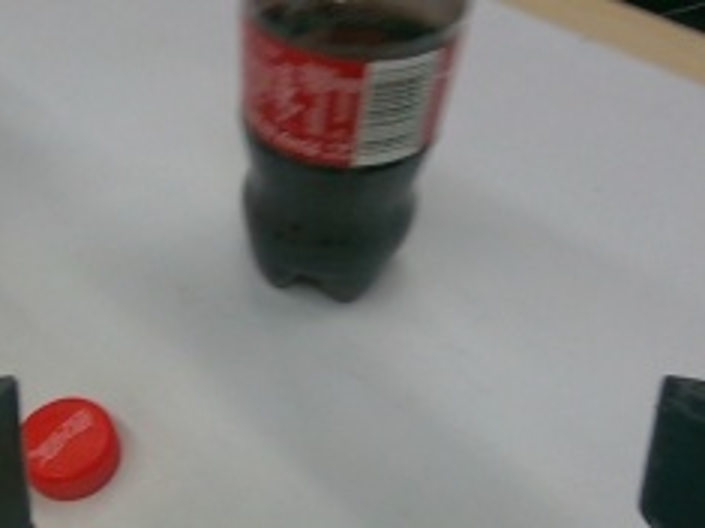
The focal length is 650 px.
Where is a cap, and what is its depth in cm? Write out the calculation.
Position in the image: (70, 445)
Edges: (64, 401), (80, 499)
Size in the image = √((80 − 64)² + (499 − 401)²) = 99 px
True size ≈ 2.9 cm
Depth = focal length × true size ÷ size in the image = 650 × 2.9 ÷ 99 = 19.0 cm
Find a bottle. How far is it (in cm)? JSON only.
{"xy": [343, 148], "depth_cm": 18.1}
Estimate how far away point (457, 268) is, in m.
0.249
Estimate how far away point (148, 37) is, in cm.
34.1
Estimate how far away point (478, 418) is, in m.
0.211
